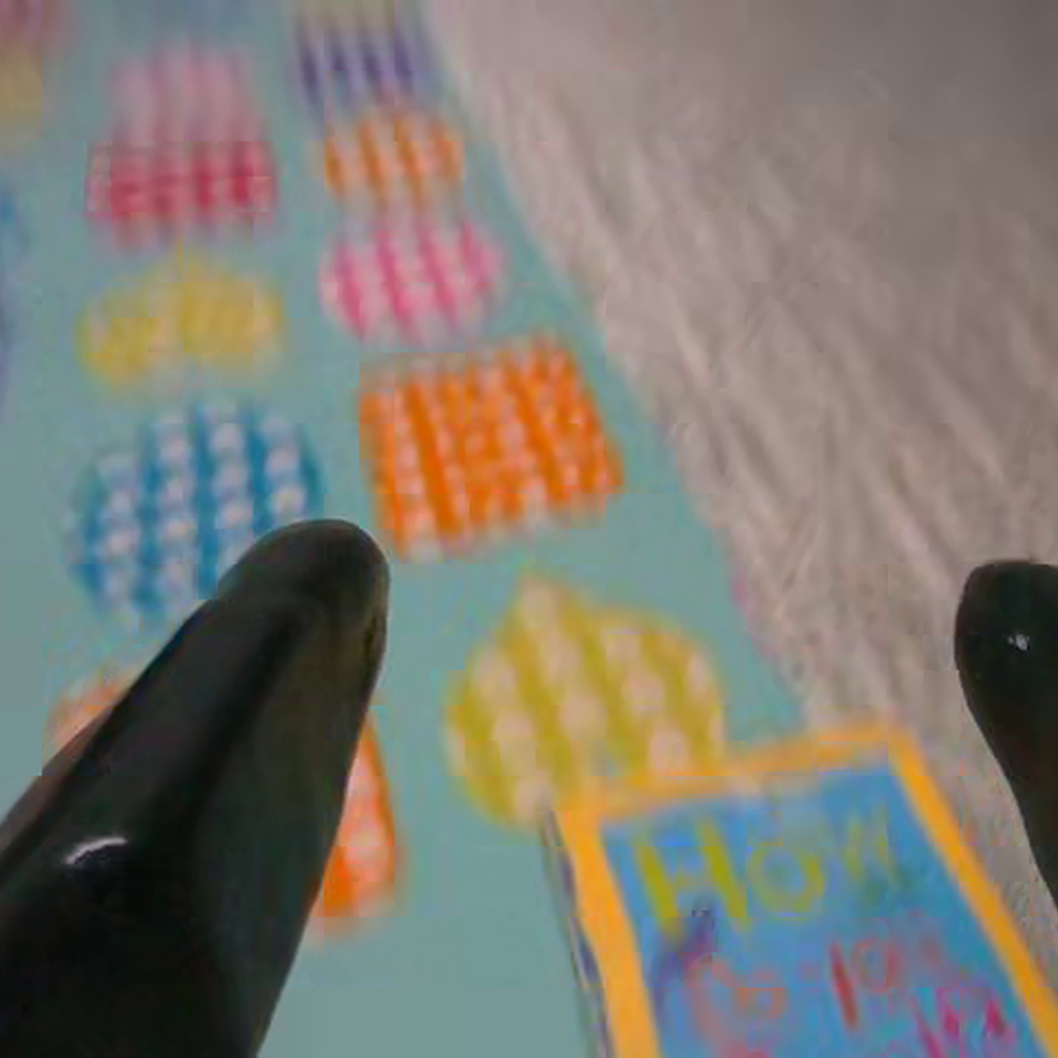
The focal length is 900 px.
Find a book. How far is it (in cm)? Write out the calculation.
Pixel: (827, 924)
Edge pixels: (571, 890), (995, 890)
Size in the image = 995 - 571 = 424 px
Real size ≈ 15.8 cm
Distance = focal length × real size / size in the image = 900 × 15.8 / 424 = 33.5 cm
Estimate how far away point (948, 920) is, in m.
0.329
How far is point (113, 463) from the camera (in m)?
0.467
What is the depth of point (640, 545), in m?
0.443
